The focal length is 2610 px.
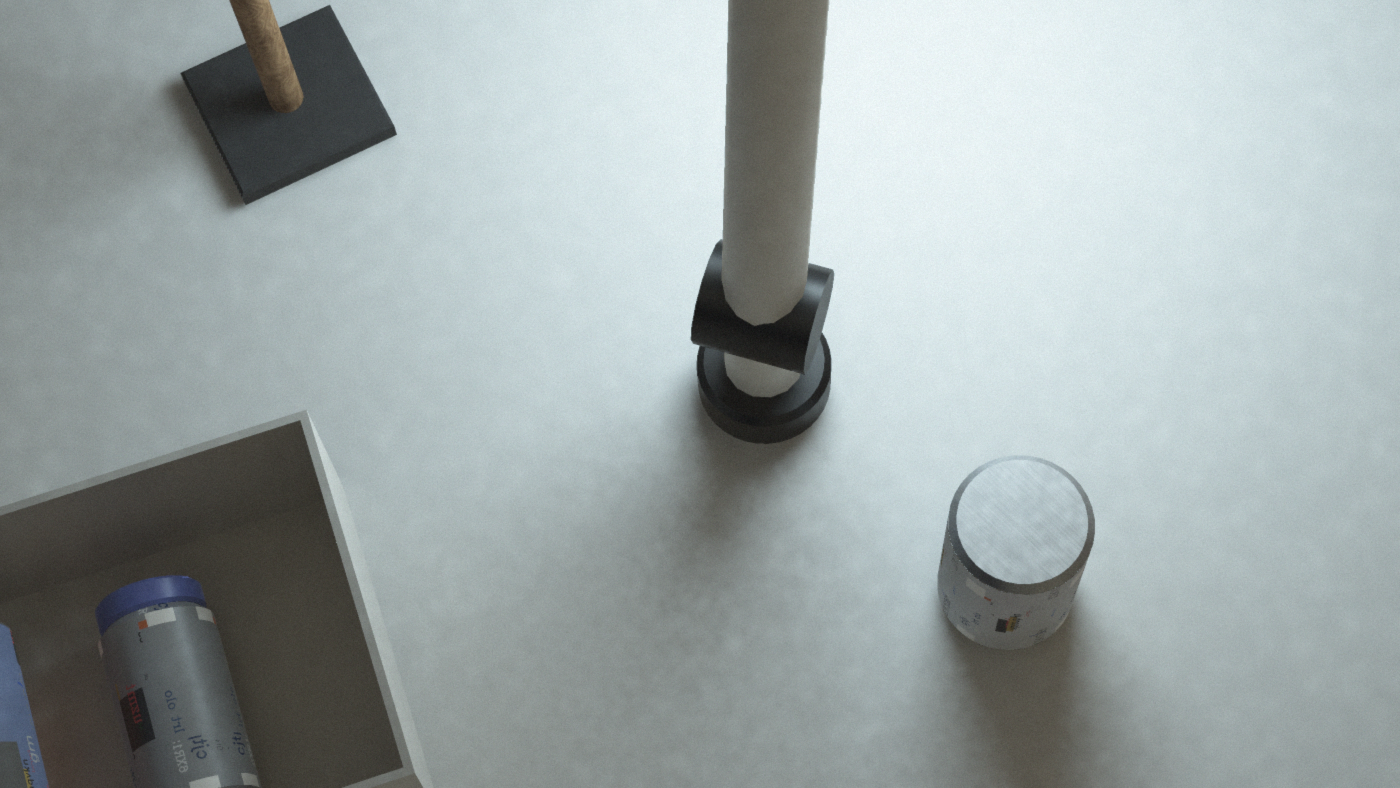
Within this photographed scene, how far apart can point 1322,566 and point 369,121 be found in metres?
0.594

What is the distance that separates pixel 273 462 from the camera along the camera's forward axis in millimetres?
1371

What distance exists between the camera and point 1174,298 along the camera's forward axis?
4.832 feet

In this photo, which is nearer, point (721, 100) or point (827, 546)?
point (827, 546)

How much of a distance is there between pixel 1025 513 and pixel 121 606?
471 mm

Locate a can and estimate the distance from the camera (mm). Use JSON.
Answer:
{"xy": [1014, 551], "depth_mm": 1306}

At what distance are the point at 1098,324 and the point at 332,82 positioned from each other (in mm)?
465

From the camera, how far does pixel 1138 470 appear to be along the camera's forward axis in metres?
1.436

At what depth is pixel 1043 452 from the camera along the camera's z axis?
4.729ft

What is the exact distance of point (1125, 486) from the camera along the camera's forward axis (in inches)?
56.40

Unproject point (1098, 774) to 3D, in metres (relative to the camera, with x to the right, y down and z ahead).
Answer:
(0.210, 0.201, 1.374)

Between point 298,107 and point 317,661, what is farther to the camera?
point 298,107

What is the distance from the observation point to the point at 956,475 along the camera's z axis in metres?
1.438

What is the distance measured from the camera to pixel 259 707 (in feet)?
4.589

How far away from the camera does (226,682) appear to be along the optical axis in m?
1.362

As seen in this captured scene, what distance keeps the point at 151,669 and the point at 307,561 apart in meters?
0.119

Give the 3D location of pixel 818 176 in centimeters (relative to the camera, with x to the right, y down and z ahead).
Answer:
(6.9, -12.6, 150.8)

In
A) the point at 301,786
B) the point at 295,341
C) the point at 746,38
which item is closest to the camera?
the point at 746,38
